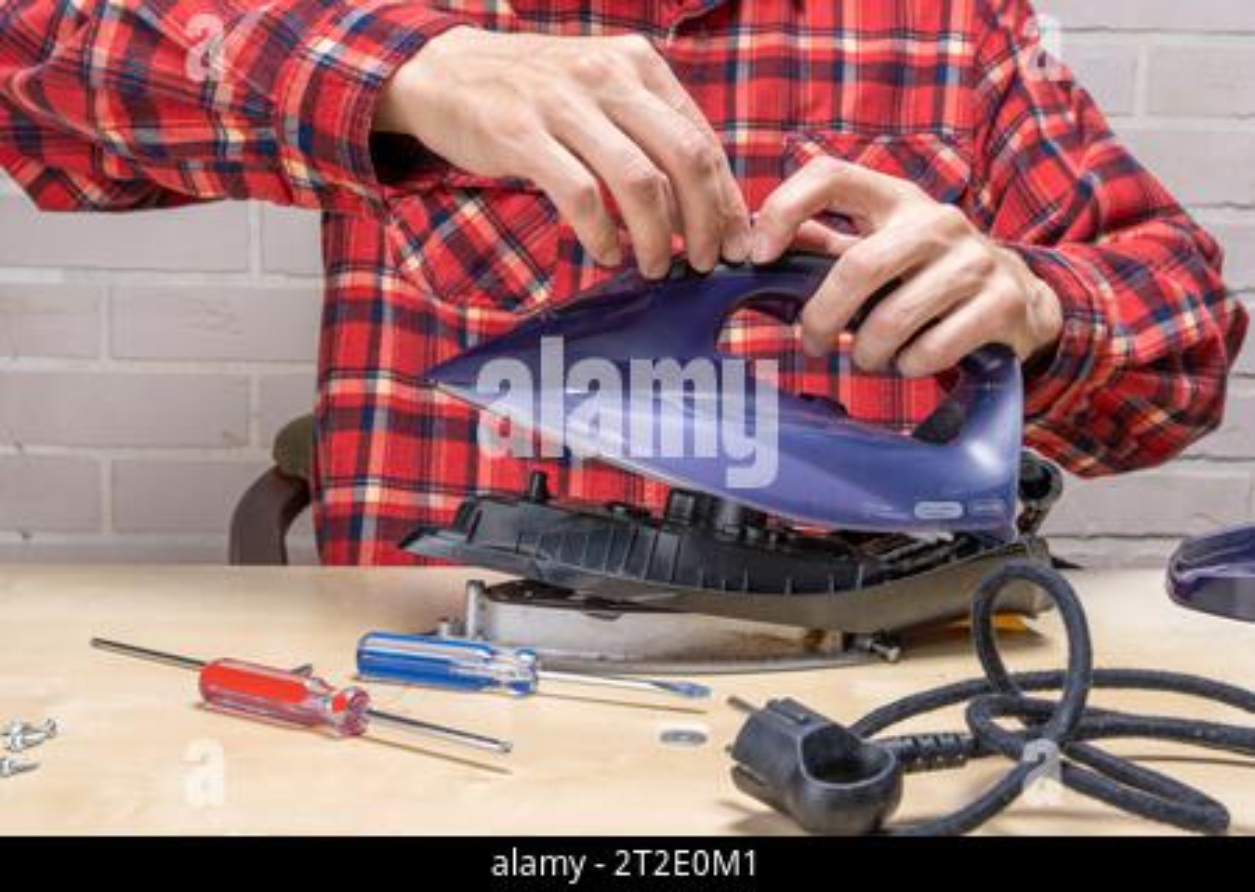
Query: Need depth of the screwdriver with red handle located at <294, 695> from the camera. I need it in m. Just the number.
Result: 0.955
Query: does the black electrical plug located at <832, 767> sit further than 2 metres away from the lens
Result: no
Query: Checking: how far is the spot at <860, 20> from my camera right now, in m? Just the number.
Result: 1.571
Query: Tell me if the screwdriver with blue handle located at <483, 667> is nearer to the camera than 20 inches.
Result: no
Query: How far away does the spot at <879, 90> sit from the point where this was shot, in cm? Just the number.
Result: 157.0
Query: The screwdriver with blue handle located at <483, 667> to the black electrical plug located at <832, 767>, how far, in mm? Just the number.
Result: 204
